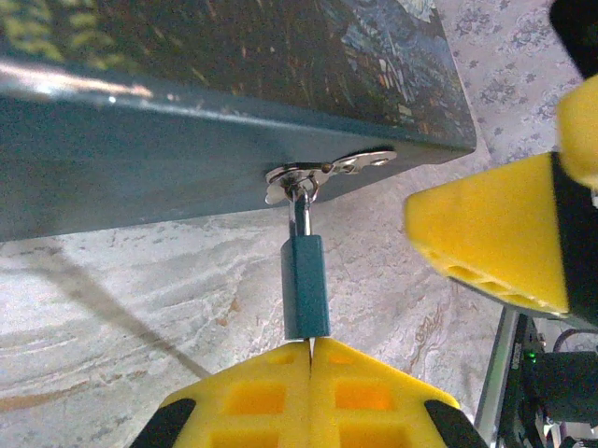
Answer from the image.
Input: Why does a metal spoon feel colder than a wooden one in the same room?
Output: Metal conducts heat away from your hand faster than wood does.
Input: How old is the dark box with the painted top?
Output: The photo can't show how old the box is.
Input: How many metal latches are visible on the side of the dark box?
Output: Just one.
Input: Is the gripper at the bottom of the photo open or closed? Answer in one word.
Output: Closed
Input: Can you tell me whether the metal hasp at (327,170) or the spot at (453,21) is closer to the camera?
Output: metal hasp at (327,170)
